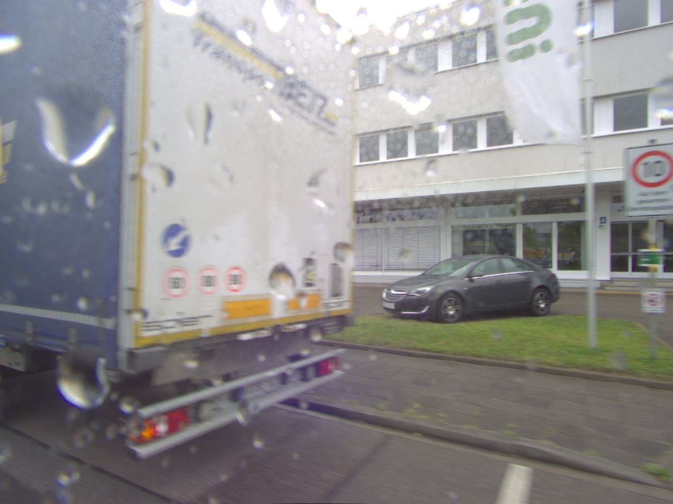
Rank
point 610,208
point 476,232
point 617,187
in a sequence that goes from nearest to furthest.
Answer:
point 617,187 < point 610,208 < point 476,232

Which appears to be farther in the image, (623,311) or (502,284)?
(623,311)

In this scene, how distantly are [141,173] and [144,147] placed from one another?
15cm

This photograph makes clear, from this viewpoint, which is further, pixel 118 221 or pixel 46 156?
pixel 46 156

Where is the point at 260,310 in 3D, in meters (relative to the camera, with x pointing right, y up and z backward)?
(-0.56, -0.41, -3.03)

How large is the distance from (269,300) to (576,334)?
6.80 metres

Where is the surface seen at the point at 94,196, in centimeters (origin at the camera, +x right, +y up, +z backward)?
(-139, 31, -231)

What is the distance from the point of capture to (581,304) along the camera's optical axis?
1255 centimetres

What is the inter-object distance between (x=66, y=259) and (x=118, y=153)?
0.75 m

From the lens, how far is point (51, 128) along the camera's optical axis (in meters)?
2.57

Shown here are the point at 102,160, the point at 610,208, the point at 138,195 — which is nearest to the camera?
the point at 138,195

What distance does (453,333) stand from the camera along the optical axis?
7.53 meters

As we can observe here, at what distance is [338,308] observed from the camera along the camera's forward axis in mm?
4005

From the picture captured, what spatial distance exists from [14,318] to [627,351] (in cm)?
743

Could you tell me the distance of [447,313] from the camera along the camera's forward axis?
29.7 ft

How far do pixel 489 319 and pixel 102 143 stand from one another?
9291 millimetres

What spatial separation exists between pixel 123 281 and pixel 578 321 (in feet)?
31.2

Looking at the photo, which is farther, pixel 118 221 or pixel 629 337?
pixel 629 337

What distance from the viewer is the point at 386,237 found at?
2036cm

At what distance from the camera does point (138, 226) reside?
6.91 ft

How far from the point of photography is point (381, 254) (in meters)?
20.5

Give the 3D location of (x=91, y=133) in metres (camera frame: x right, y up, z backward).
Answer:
(-1.41, 0.66, -2.33)

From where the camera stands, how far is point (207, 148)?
260 cm
